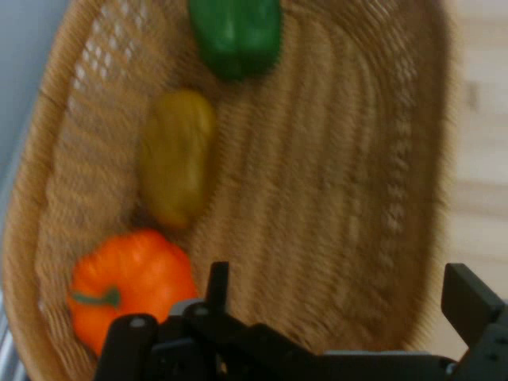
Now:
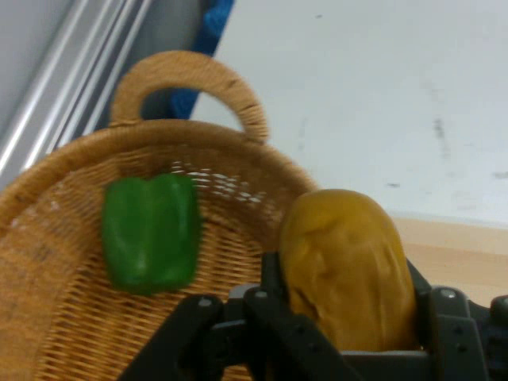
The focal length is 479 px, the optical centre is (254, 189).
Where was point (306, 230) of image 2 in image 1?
out of view
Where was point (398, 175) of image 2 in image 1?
out of view
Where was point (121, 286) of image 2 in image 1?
[212, 58]
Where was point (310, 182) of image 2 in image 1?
out of view
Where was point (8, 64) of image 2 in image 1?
out of view
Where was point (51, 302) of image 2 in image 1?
[147, 98]
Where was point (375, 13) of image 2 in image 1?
out of view
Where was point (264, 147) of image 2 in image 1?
out of view
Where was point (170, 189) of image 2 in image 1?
out of view
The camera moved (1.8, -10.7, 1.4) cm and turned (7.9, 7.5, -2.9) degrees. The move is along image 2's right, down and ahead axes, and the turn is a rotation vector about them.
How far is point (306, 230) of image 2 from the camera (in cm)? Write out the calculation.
In image 1: out of view, so can't triangulate
Estimated depth ≈ 15.3 cm
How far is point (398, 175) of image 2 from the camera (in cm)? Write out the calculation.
In image 1: out of view, so can't triangulate
Estimated depth ≈ 38.3 cm
